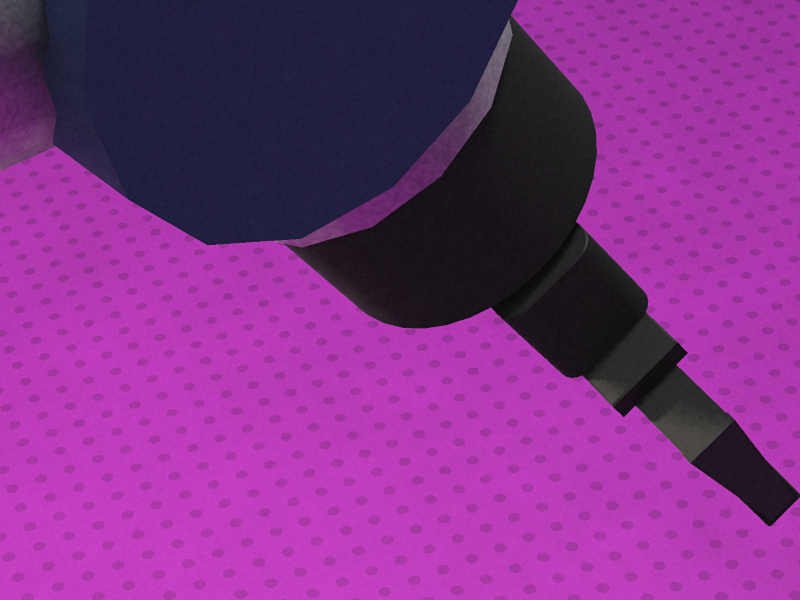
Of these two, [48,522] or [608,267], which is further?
[48,522]

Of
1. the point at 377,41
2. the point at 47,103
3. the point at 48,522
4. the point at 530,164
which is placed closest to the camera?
the point at 47,103

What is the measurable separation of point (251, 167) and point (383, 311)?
9.3 cm

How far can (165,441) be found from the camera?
1.10 metres

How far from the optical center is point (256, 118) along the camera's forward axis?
36.9 centimetres

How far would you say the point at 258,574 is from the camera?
1.02 metres

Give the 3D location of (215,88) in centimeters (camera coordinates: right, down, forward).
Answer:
(-3.1, -3.5, 35.9)

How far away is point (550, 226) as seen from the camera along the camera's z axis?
0.45 meters

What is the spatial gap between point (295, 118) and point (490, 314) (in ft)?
2.59

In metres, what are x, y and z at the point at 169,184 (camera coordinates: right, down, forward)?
(-0.039, -0.019, 0.362)

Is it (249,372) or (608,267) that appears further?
(249,372)

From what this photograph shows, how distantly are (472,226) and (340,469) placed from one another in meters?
0.65

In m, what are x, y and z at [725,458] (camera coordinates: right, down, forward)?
(0.071, 0.034, 0.466)

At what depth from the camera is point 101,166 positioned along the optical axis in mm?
357

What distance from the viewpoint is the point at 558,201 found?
44.7 centimetres

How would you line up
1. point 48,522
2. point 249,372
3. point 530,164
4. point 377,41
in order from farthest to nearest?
1. point 249,372
2. point 48,522
3. point 530,164
4. point 377,41

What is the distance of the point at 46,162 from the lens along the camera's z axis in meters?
1.30

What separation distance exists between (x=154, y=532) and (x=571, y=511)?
20.3cm

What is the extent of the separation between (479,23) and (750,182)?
865 mm

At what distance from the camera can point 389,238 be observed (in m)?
0.43

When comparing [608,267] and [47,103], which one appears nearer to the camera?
[47,103]

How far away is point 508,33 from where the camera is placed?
1.398 feet

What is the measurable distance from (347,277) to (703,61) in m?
0.93
